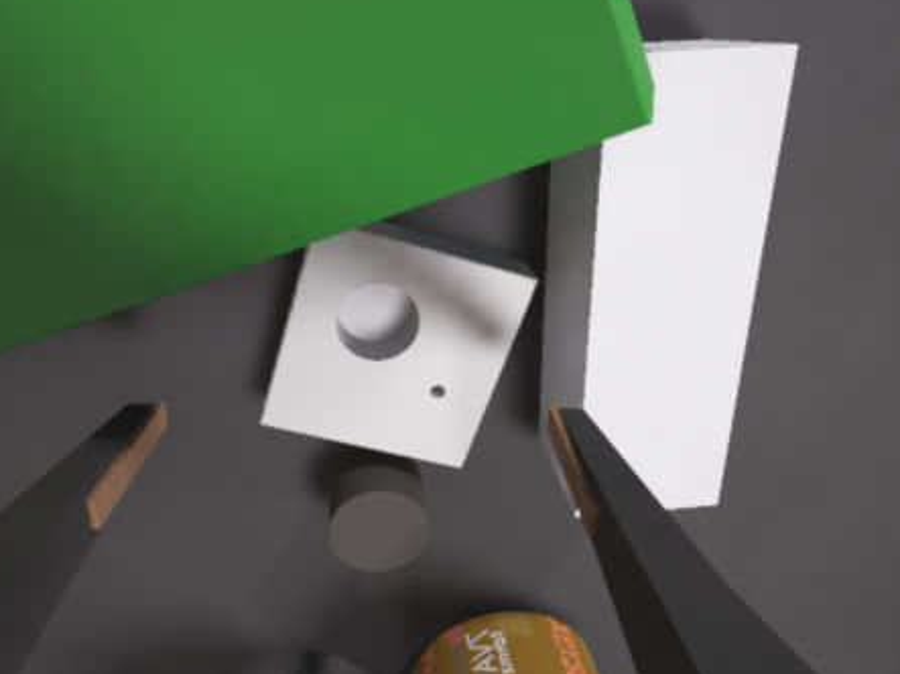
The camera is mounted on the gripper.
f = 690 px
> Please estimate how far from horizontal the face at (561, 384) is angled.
~90 degrees
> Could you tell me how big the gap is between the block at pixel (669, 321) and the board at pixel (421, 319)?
~0.6 cm
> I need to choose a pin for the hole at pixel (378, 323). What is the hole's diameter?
~2.2 cm
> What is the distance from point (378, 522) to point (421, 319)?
~6.0 cm
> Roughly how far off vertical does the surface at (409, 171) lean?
~66 degrees
